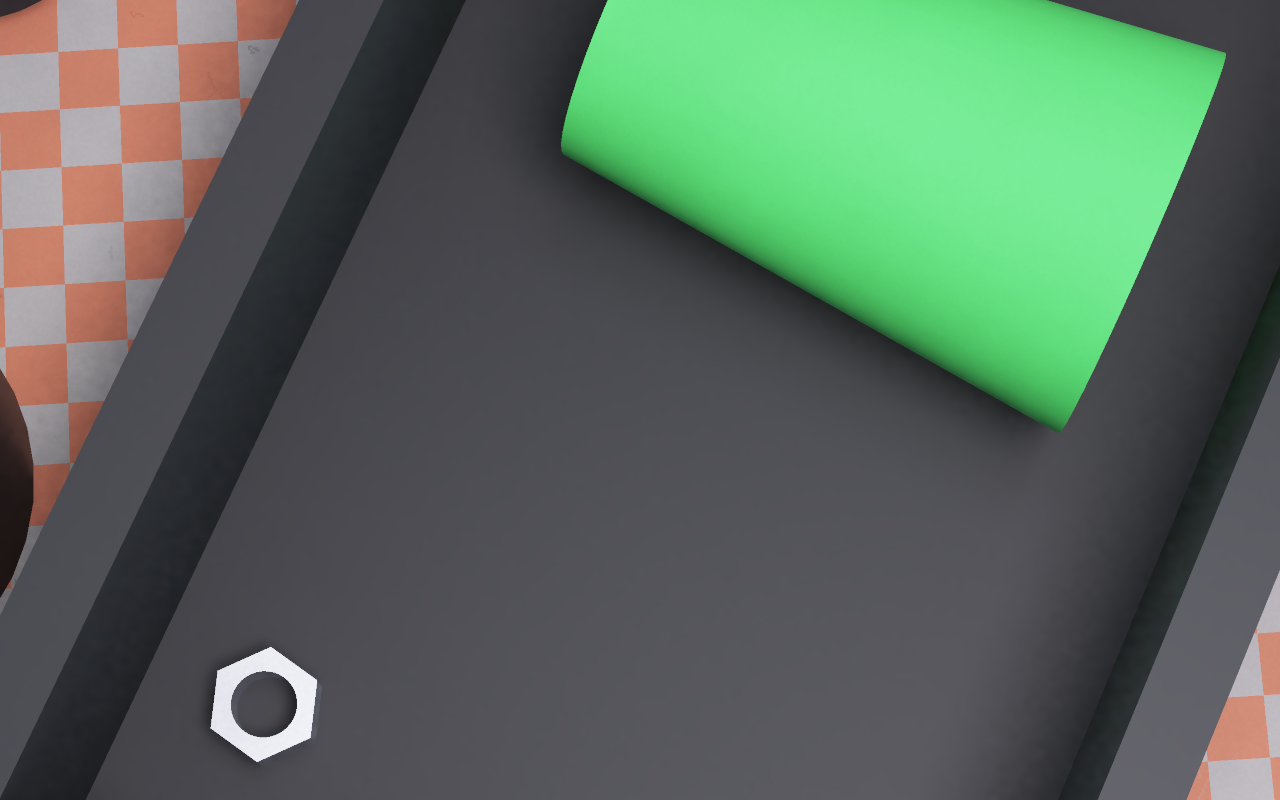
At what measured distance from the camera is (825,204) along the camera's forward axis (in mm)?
584

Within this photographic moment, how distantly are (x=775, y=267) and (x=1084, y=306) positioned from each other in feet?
0.206

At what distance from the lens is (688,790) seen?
62.5 centimetres

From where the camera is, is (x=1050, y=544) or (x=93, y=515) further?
(x=1050, y=544)

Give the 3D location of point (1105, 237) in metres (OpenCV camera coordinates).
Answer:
(0.082, -0.029, 0.570)

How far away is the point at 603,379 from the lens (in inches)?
25.24

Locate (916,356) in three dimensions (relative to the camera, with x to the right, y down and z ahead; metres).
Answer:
(0.055, -0.009, 0.642)

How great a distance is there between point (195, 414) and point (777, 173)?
0.114 metres

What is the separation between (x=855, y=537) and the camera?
63.5 centimetres

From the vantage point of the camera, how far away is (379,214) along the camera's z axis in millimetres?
648

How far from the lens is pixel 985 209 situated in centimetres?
57.5

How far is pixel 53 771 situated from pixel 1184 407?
0.231 m

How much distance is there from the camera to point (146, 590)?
1.959 feet

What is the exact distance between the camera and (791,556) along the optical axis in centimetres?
63.4

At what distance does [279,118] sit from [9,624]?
0.102 m

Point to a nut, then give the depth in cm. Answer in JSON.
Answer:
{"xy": [246, 676], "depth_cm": 61.9}

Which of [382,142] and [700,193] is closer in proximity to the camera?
[700,193]
